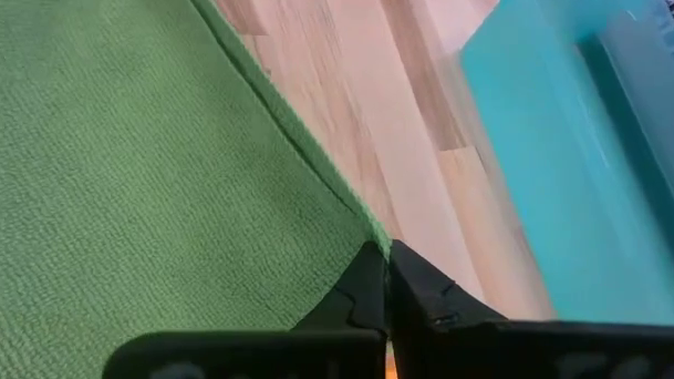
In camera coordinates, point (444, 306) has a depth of 65 mm.
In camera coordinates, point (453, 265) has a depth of 210 mm.
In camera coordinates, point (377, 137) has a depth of 214 mm.
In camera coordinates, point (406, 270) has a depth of 81 mm.
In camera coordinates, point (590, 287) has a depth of 211 mm.
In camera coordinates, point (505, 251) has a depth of 230 mm.
